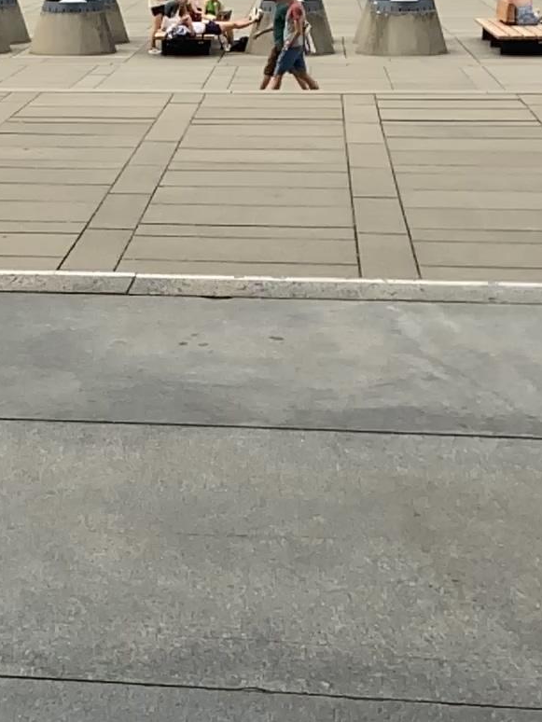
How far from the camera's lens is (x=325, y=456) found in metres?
3.80

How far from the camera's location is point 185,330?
4904mm

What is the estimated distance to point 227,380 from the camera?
4.40 meters

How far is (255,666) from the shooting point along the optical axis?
2.76 m

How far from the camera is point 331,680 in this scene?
2.72 meters
